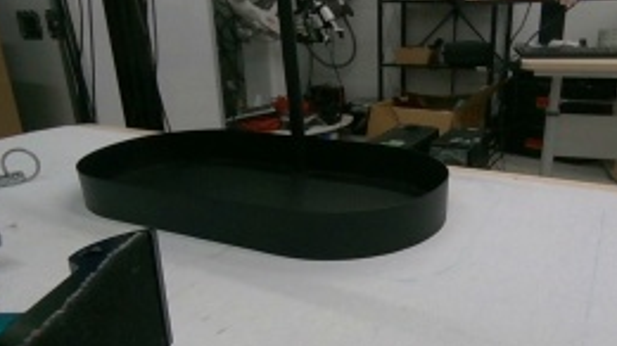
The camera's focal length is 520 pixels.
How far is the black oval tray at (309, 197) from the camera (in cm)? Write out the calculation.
Real size: about 25.3 cm
Edge pixels: (80, 178), (444, 210)
Size in pixels = sqrt((444 - 80)^2 + (210 - 178)^2) = 365 px
Distance = focal length * real size / size in pixels = 520 * 25.3 / 365 = 36.0 cm
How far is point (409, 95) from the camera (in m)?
3.060
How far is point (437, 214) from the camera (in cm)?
32.4
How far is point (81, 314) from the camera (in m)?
0.069
